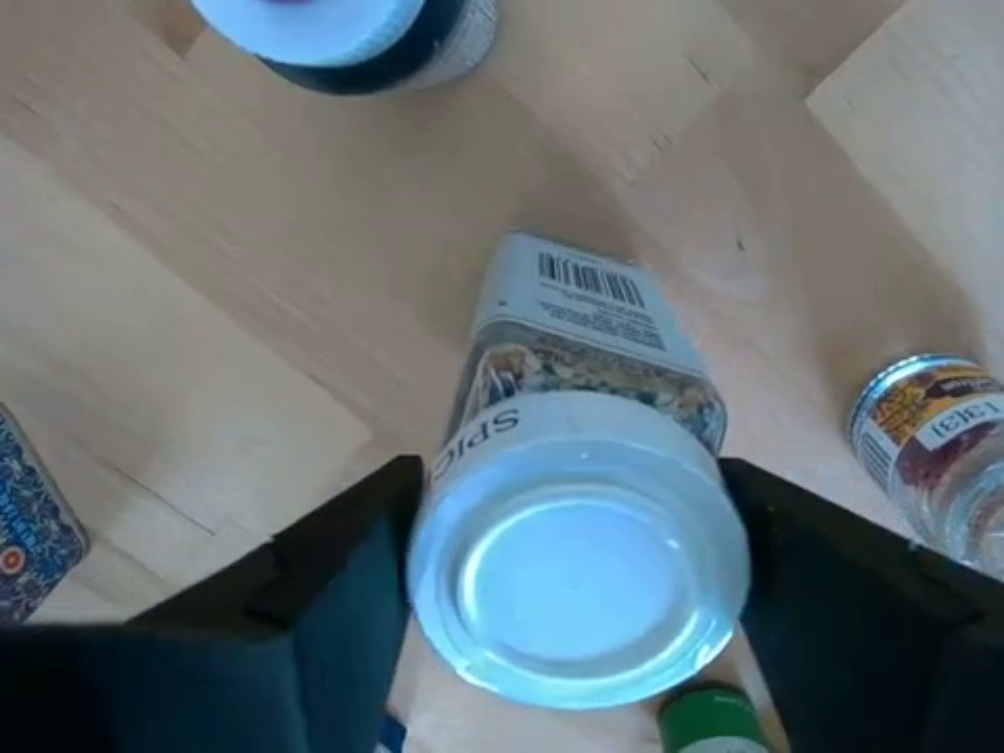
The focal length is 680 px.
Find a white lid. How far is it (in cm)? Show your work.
Position in the image: (578, 557)
Endpoints: (413, 551), (745, 551)
Size in the image = 745 - 413 = 332 px
True size ≈ 4.2 cm
Depth = focal length × true size / size in the image = 680 × 4.2 / 332 = 8.6 cm
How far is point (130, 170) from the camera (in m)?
0.174
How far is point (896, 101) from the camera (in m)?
0.160
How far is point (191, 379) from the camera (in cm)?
19.7
